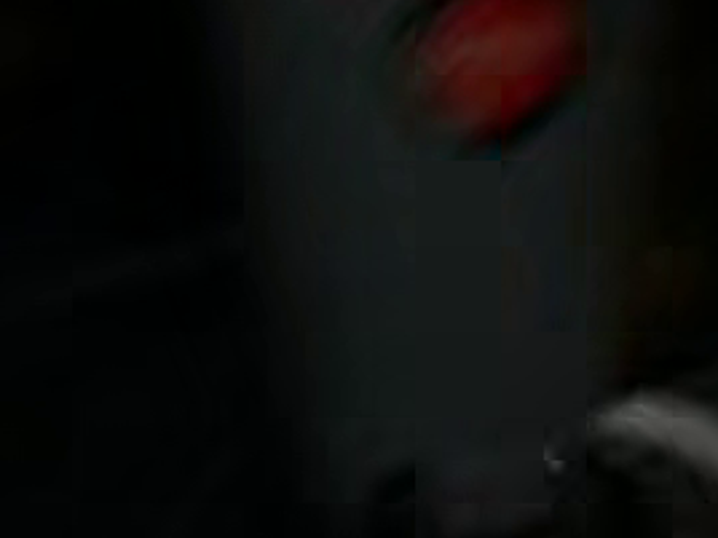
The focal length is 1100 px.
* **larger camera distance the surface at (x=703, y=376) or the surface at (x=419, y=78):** the surface at (x=703, y=376)
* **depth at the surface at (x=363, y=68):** 9.2 inches
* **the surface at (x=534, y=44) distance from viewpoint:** 9.2 inches
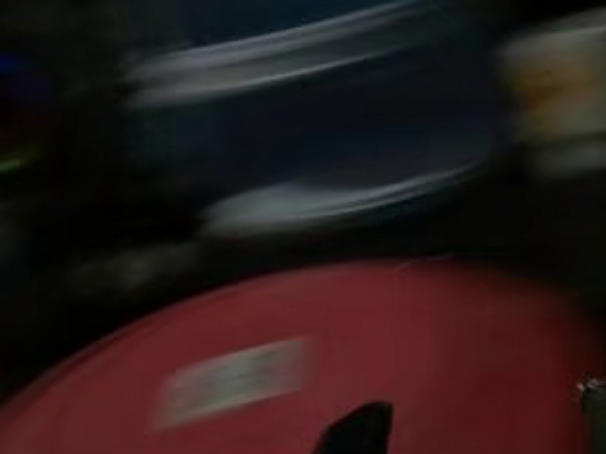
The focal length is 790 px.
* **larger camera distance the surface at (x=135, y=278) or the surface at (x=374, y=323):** the surface at (x=135, y=278)
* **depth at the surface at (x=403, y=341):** 9.5 inches
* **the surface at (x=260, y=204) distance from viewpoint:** 20.5 inches
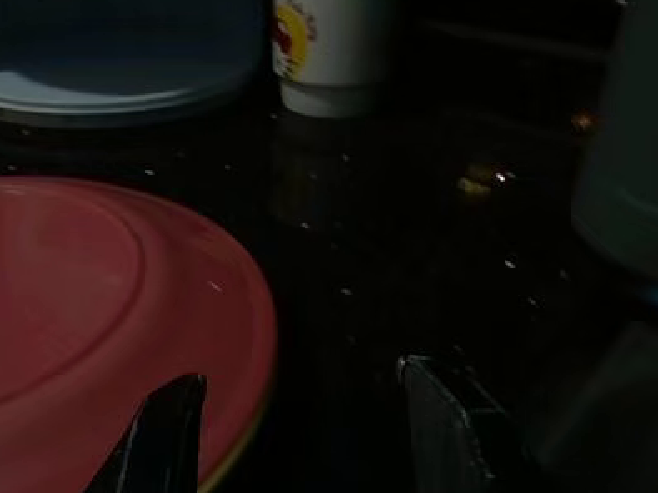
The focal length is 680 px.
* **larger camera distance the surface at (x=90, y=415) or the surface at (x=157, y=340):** the surface at (x=157, y=340)
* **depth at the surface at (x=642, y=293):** 12.3 inches
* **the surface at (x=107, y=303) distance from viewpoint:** 7.9 inches
